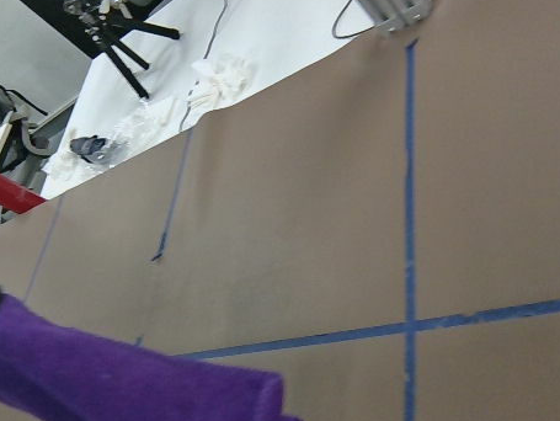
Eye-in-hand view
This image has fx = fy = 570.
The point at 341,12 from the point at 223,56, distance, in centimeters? 29.7 cm.
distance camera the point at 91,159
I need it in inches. 53.7 in.
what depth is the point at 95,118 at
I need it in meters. 1.545 m.
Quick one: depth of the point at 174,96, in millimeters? 1285 mm.
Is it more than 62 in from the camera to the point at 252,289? No.
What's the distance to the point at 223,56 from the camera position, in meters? 1.197 m.
